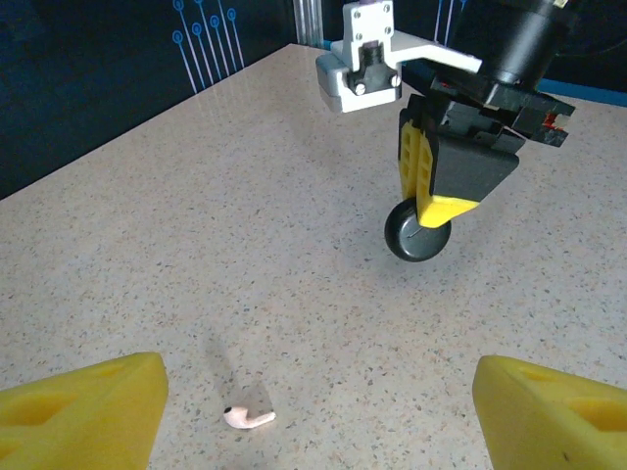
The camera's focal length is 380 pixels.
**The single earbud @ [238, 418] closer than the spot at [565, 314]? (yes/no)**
Yes

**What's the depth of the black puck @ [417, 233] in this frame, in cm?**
27cm

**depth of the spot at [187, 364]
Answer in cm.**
28cm

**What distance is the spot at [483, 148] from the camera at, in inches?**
9in

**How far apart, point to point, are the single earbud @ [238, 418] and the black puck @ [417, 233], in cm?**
17cm

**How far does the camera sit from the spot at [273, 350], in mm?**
284mm

